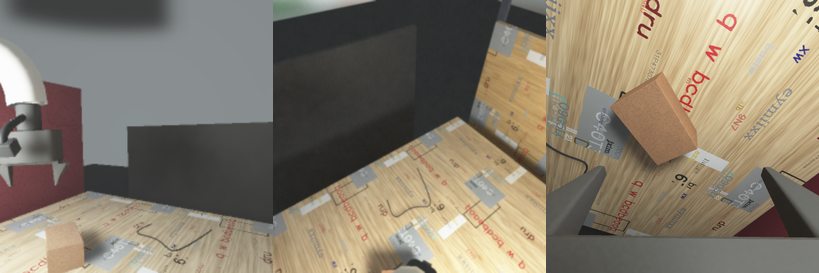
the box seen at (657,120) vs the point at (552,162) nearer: the box seen at (657,120)
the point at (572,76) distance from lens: 0.230 m
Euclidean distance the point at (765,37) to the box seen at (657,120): 0.164 m
